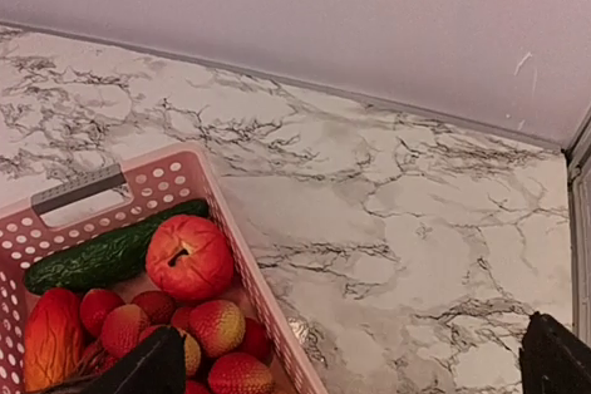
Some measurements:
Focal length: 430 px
- If you had to nudge the green cucumber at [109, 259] out of the gripper's reach, which direction, right or left, in the camera frame would you nudge it?
- Left.
- Sweeping right in the camera image, does the gripper travel toward or away from the green cucumber?
- Away from.
- Where should a robot be, left or right of the pink basket at [9, 237], to pull it away from the side edge of the picture it's nearest?
- Right.
